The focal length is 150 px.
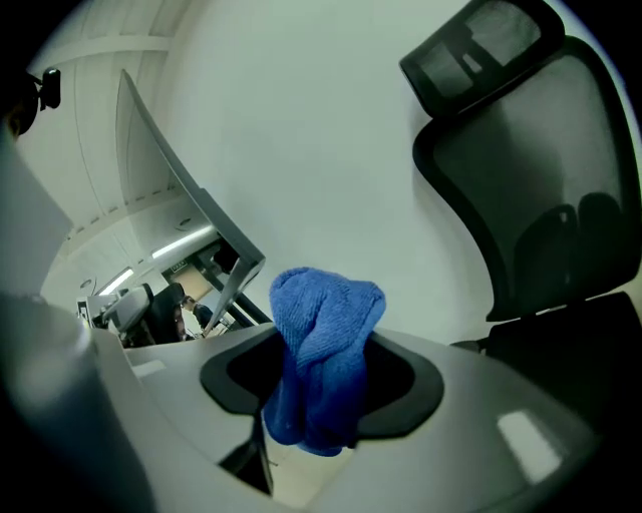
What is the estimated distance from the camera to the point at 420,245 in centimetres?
43.6

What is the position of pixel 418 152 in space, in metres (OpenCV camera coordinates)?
(0.217, -0.227, 0.276)

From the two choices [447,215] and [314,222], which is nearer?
[447,215]

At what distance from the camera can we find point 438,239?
402mm

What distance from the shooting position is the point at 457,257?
0.397 m

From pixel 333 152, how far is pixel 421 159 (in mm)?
244

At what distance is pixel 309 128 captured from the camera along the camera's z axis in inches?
15.20

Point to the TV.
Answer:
[192, 200]

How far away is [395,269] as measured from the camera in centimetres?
51.5

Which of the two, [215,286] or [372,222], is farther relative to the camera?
[215,286]

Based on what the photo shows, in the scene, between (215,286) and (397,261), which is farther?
(215,286)

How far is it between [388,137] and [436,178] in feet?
0.538

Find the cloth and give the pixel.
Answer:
[321,311]

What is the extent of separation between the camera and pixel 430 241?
417mm

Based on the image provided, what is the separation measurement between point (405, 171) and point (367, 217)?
176 millimetres

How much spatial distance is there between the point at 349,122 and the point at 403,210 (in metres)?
0.295

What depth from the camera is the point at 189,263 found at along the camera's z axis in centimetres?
278.2

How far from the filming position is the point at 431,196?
356 mm

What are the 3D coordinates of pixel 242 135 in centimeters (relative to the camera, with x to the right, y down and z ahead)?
(-32.3, -46.6, 47.6)
